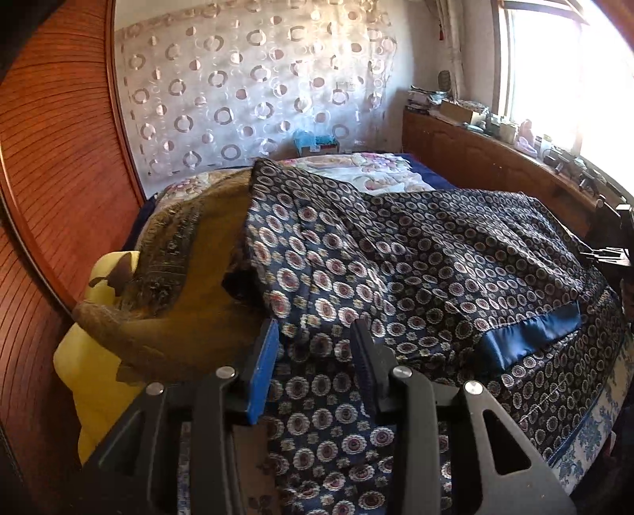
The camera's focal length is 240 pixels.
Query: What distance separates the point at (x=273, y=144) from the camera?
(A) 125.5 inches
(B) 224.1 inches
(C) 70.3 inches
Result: C
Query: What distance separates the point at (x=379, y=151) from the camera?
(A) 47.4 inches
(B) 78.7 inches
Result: B
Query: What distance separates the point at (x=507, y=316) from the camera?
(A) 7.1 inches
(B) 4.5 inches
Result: A
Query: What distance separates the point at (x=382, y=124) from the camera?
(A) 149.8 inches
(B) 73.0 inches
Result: B
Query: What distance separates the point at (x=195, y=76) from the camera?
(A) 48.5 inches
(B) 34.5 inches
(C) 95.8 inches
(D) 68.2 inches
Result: A
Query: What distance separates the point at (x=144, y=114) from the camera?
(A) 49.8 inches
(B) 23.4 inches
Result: A
